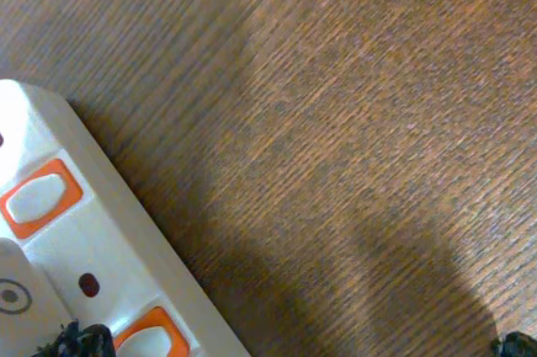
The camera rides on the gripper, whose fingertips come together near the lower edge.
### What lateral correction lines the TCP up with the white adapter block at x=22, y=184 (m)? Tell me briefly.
That's 0.083 meters to the left.

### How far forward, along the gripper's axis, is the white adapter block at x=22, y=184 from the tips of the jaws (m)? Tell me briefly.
0.034 meters in the pointing direction.

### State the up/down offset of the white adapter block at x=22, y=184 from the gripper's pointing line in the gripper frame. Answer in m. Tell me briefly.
Approximately 0.028 meters up.

